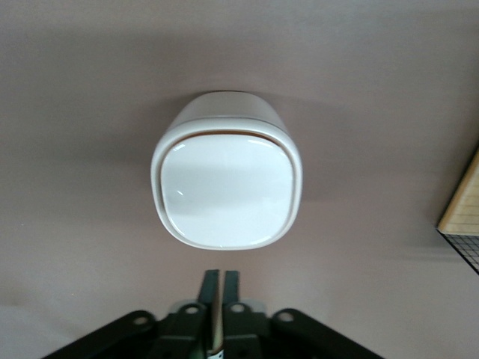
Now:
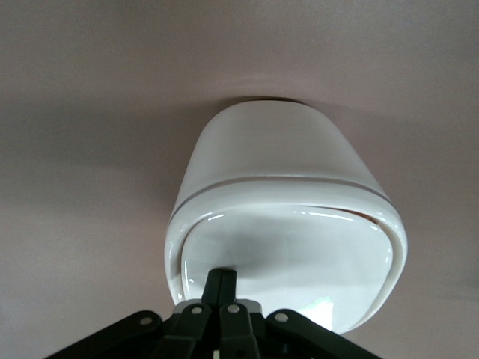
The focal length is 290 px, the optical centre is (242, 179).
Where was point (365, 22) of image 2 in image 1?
[284, 37]
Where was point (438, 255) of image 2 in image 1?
[379, 218]
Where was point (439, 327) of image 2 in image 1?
[398, 293]
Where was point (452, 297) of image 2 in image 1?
[401, 260]
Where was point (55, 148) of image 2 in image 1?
[75, 136]
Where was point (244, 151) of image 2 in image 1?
[199, 111]
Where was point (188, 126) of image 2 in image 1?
[171, 114]
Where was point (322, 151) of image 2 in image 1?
[248, 109]
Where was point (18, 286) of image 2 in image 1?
[37, 263]
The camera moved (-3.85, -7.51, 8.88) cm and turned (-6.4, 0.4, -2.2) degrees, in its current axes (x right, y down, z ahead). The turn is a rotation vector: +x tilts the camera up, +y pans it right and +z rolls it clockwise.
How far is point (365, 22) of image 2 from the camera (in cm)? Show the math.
In image 1: (284, 37)
Lens distortion: small
With the camera's turn undone = (284, 37) rotated by (6.4, -0.4, 2.2) degrees = (291, -4)
Shift in x = 291 - 365 = -74 px
Pixels from centre = 291 - 242 = 49 px
Depth = (focal length * move right - pixels from centre * move ahead) / shift = (290 * (-3.85) - 49 * 8.88) / (-74) = (-1116.5 - 435.12) / (-74) = -1551.62 / (-74) = 21.0 cm
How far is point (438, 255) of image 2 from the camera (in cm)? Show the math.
In image 1: (379, 218)
Lens distortion: small
With the camera's turn undone = (379, 218) rotated by (6.4, -0.4, 2.2) degrees = (374, 190)
Shift in y = 190 - 255 = -65 px
Pixels from centre = 190 - 179 = 11 px
Depth = (focal length * move down - pixels from centre * move ahead) / shift = (290 * (-7.51) - 11 * 8.88) / (-65) = (-2177.9 - 97.68) / (-65) = -2275.58 / (-65) = 35.0 cm
